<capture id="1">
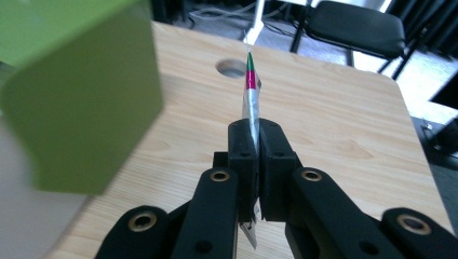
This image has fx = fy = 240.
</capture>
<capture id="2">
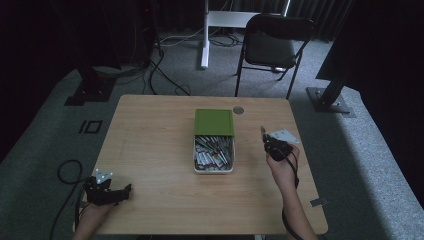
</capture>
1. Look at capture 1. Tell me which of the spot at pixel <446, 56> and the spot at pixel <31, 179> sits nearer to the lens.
spot at pixel <31, 179>
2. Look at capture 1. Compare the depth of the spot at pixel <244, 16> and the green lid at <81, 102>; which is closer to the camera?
green lid at <81, 102>
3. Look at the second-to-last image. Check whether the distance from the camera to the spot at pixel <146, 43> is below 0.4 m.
yes
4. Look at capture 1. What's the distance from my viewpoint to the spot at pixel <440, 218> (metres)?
0.218
